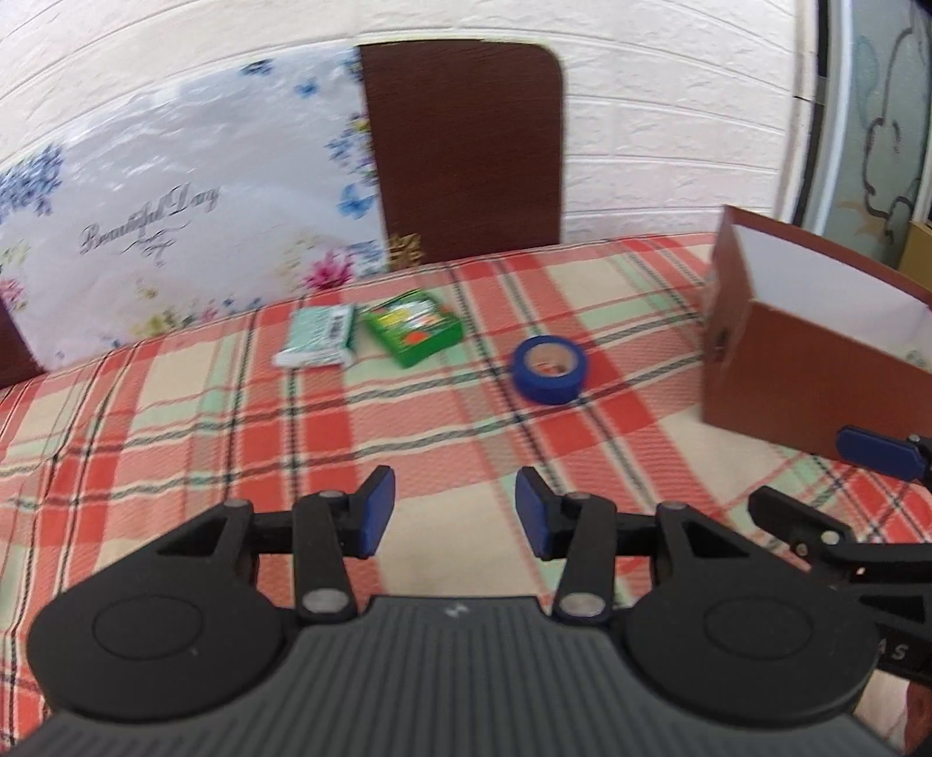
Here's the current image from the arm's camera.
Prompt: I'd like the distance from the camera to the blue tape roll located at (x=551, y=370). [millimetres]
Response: Somewhere near 288 millimetres.

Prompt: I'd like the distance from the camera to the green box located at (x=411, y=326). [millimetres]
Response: Somewhere near 321 millimetres.

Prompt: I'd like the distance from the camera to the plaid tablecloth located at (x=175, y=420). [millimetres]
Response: Somewhere near 278 millimetres.

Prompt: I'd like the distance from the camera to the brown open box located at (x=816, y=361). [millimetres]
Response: Somewhere near 188 millimetres.

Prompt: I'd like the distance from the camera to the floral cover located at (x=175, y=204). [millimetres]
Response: Somewhere near 317 millimetres.

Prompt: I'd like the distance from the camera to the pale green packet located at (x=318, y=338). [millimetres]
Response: Somewhere near 308 millimetres.

